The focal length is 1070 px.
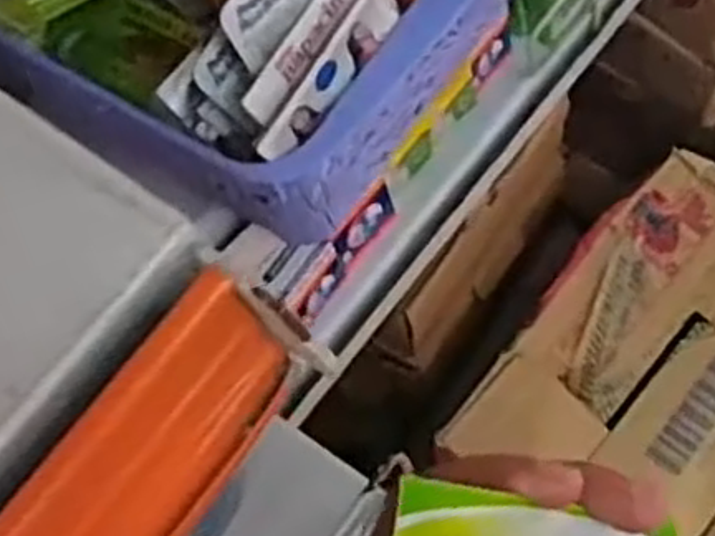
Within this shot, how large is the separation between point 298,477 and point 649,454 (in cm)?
45.7

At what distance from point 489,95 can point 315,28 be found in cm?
32.0

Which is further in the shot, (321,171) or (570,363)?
(570,363)

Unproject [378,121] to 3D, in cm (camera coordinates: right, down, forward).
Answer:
(0.8, -4.9, 36.4)

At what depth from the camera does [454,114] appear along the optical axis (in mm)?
619

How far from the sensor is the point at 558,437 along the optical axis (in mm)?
830

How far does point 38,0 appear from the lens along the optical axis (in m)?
0.380

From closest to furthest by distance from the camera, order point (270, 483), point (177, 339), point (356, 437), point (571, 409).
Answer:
1. point (177, 339)
2. point (270, 483)
3. point (571, 409)
4. point (356, 437)

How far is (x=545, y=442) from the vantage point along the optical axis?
830 mm

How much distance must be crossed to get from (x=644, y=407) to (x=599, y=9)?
35.0 centimetres

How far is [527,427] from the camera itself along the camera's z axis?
833 millimetres

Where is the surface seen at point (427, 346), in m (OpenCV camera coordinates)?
(0.062, 0.069, 0.932)

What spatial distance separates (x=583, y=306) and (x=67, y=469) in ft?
2.402

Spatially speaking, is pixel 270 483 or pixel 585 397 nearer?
pixel 270 483

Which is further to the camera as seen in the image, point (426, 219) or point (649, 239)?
point (649, 239)

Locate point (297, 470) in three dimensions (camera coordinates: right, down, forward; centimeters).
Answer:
(-2.5, 8.8, 46.5)

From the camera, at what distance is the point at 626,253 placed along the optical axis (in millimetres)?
883

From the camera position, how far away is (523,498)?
0.223 meters

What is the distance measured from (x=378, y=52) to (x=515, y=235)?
24.90 inches

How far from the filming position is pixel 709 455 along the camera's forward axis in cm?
83.0

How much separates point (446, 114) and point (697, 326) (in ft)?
1.217

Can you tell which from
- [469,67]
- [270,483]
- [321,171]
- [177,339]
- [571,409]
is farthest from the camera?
[571,409]

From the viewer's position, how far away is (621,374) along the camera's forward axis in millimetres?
854
